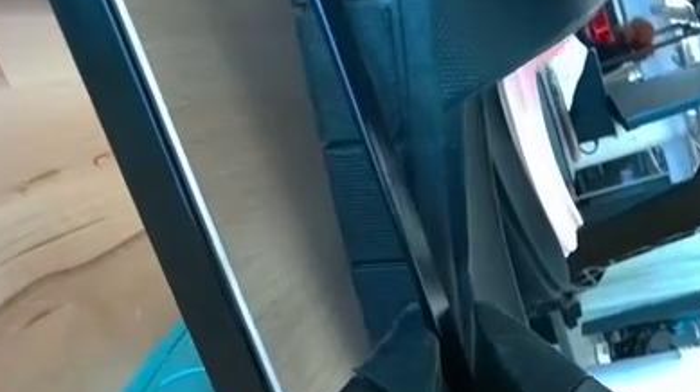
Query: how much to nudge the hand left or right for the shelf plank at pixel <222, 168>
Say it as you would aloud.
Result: two inches to the left
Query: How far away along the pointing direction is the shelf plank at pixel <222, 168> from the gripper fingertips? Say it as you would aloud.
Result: one inch
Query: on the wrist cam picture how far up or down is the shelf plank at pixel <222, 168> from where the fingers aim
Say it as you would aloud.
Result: one inch up
